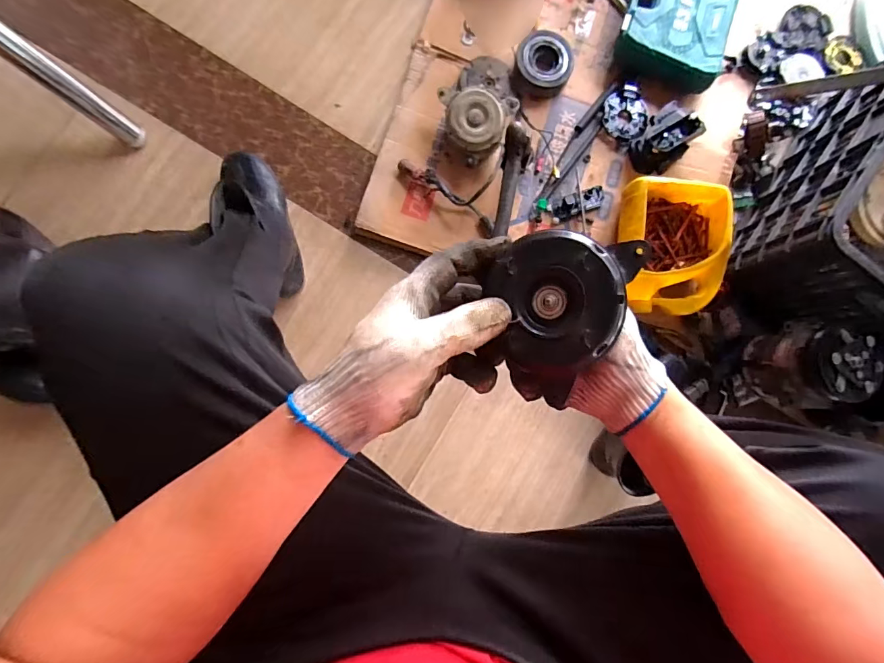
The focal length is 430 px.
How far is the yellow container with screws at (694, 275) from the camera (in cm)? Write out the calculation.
Edges: (674, 178), (674, 316)
Real span: about 23.8 cm
Span in pixels = 316 - 178 = 138 px
Depth = focal length * real span / span in pixels = 430 * 23.8 / 138 = 74.2 cm
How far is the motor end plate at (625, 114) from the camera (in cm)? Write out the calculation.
Edges: (625, 83), (625, 144)
Real span: about 11.6 cm
Span in pixels = 144 - 83 = 61 px
Depth = focal length * real span / span in pixels = 430 * 11.6 / 61 = 81.8 cm
